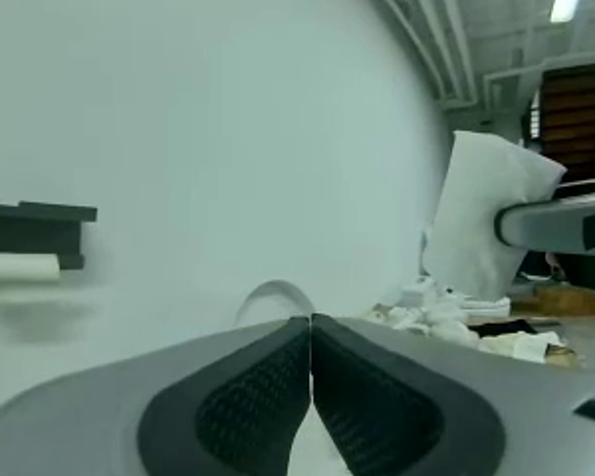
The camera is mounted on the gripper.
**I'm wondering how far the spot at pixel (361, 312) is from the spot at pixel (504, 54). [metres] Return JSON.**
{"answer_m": 3.15}

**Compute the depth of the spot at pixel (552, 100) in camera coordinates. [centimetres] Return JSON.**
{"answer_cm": 278}

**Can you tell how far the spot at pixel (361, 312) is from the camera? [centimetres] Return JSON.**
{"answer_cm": 139}

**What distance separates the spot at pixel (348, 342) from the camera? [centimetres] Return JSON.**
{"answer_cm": 10}

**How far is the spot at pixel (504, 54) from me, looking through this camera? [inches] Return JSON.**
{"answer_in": 96}

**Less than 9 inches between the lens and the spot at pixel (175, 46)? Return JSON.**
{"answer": false}

